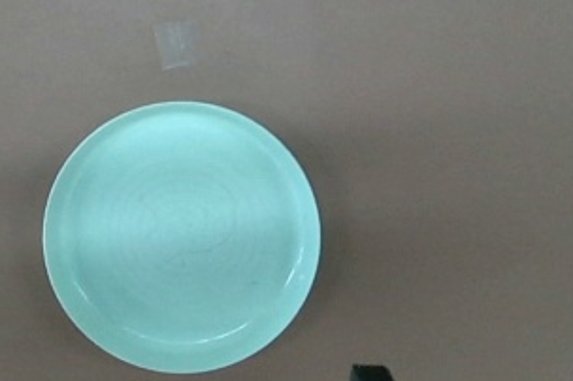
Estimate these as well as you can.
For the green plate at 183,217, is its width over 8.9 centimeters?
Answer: yes
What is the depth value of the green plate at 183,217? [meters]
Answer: The camera is 0.500 meters from the green plate at 183,217.
